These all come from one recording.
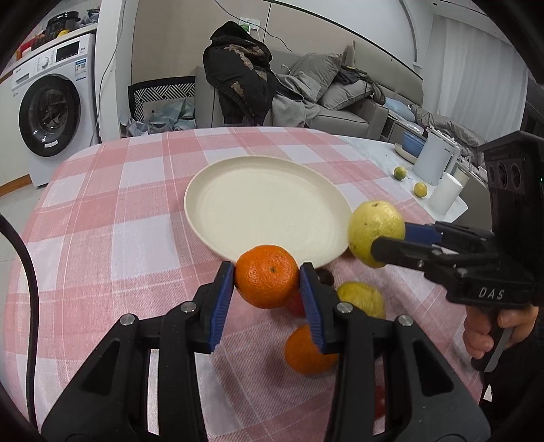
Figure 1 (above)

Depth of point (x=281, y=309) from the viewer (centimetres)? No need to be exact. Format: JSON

{"value_cm": 17}

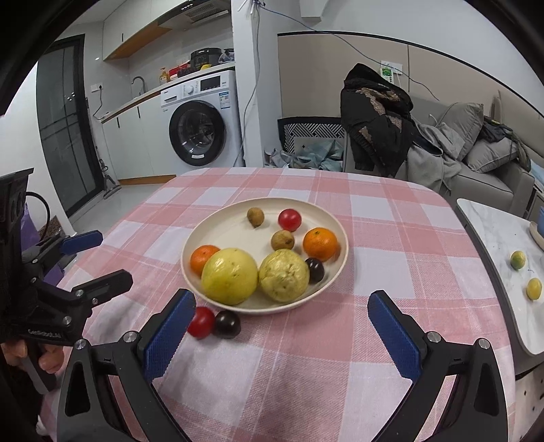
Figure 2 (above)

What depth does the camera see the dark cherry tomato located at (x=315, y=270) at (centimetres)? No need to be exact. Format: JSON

{"value_cm": 20}

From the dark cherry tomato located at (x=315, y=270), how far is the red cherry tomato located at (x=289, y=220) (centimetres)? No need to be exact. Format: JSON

{"value_cm": 9}

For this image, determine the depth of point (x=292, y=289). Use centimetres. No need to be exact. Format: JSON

{"value_cm": 17}

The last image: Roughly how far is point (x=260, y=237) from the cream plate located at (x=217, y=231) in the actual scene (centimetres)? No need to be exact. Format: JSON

{"value_cm": 6}

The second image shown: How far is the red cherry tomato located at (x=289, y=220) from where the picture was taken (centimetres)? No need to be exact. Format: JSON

{"value_cm": 27}

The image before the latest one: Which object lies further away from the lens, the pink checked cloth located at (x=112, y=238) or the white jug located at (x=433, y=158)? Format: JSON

{"value": "white jug"}

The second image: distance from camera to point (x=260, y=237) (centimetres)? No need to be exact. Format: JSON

{"value_cm": 28}

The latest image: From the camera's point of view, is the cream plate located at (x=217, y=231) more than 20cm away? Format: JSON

{"value": true}

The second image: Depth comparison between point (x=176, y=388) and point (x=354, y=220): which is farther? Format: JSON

{"value": "point (x=354, y=220)"}

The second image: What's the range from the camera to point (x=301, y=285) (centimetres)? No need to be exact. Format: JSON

{"value_cm": 18}

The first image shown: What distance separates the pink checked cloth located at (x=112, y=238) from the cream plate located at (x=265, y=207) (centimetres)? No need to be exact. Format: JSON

{"value_cm": 19}

